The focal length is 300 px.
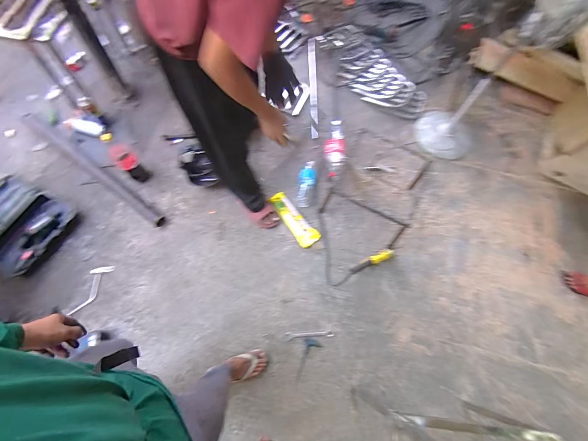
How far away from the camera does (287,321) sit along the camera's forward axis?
1.370 meters

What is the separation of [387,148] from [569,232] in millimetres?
1065

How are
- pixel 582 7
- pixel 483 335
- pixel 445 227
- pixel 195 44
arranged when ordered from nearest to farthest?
pixel 195 44, pixel 582 7, pixel 483 335, pixel 445 227

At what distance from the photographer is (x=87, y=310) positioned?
1.340 meters

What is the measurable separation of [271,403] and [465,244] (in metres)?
1.193

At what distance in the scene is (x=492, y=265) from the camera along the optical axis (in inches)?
58.44

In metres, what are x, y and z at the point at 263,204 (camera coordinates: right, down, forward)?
(-0.160, -0.084, 1.568)

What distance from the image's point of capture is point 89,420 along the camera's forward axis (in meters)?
0.266

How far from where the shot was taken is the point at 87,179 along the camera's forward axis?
5.392ft

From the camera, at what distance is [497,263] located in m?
1.490

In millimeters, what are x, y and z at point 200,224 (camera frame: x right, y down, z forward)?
(-494, 21, 1585)

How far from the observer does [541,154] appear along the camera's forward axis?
5.680ft

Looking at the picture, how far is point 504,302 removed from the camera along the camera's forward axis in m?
1.431

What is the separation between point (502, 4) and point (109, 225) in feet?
7.658

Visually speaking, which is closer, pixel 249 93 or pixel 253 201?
pixel 249 93

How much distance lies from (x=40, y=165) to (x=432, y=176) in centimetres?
216.4

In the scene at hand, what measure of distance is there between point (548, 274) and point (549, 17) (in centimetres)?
116.5

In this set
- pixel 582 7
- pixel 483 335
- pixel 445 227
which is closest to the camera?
pixel 582 7

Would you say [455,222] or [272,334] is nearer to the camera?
[272,334]

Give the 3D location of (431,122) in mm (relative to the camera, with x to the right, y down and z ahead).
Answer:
(809, -579, 1768)

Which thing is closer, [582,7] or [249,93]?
[249,93]

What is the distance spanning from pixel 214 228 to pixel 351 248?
717mm

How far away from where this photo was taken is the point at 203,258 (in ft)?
4.981
